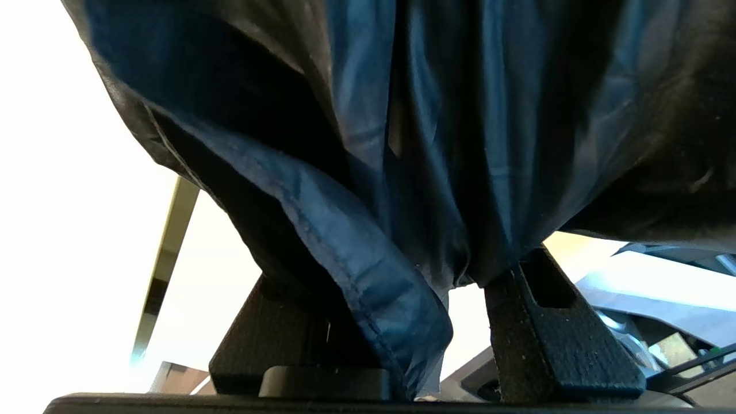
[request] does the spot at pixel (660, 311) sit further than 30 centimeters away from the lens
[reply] Yes
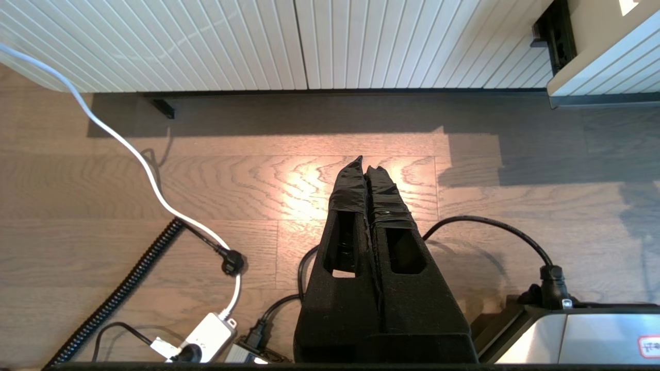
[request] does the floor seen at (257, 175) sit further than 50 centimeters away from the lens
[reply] Yes
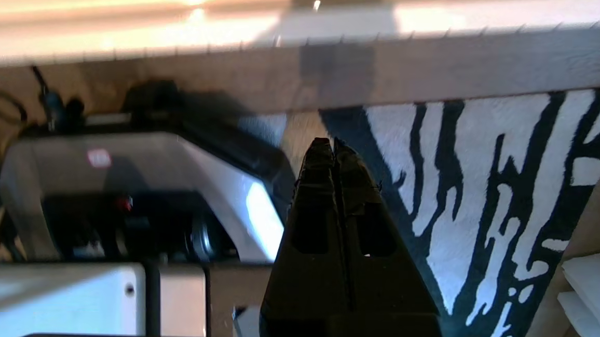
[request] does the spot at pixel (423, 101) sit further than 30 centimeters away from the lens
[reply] Yes
